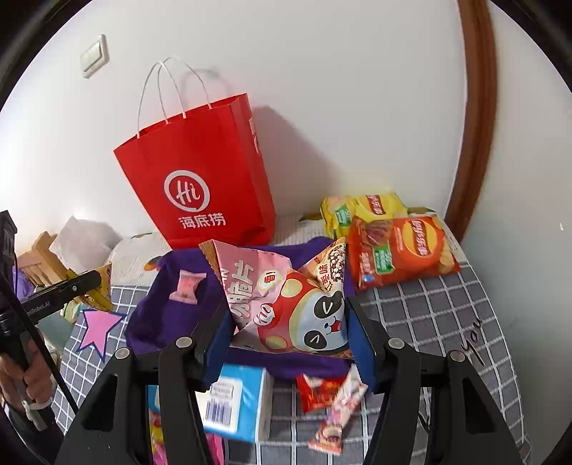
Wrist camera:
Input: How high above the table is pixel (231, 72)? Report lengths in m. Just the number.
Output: 0.321
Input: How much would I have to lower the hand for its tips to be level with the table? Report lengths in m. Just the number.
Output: 0.175
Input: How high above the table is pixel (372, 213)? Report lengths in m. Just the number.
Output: 0.050
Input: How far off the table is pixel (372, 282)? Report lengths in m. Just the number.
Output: 0.021
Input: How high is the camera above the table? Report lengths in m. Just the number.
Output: 0.290
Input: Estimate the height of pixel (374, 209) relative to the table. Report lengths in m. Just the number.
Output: 0.053
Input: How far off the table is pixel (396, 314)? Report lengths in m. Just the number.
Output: 0.000
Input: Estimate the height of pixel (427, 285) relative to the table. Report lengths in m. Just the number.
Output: 0.000
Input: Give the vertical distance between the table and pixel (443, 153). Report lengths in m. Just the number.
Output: 0.129
